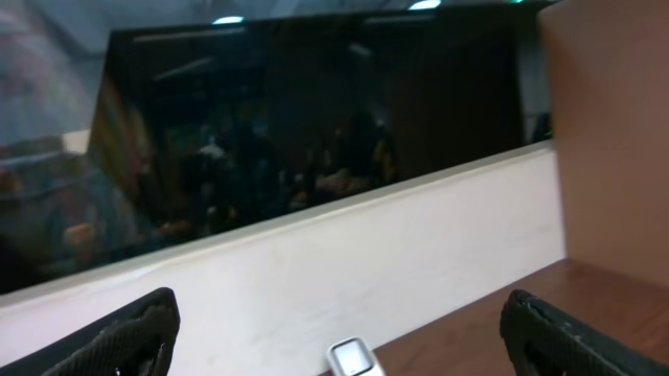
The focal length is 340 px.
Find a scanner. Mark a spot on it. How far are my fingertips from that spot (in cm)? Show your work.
Where the fingertips would meet: pixel (333, 308), depth ~ 9.5 cm
Scanner: pixel (353, 358), depth ~ 70.1 cm
Ahead = object depth - fingertip depth = 70.1 - 9.5 = 60.6 cm
Right of the fingertips ~ 3.6 cm
Down from the fingertips ~ 32.0 cm
Total distance = sqrt(ahead**2 + right**2 + down**2) = sqrt(60.6**2 + 3.6**2 + 32.0**2) = 68.6 cm
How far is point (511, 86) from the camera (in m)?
1.042
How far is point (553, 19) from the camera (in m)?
0.940
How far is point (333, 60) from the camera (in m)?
0.818
